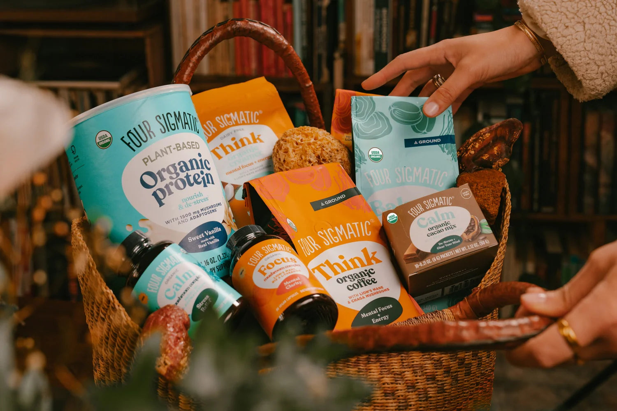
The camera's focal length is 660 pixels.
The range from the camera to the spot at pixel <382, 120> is 75.8 centimetres.
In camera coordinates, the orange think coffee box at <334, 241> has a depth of 67.8 centimetres.
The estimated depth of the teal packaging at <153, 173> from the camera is 62.1 centimetres.
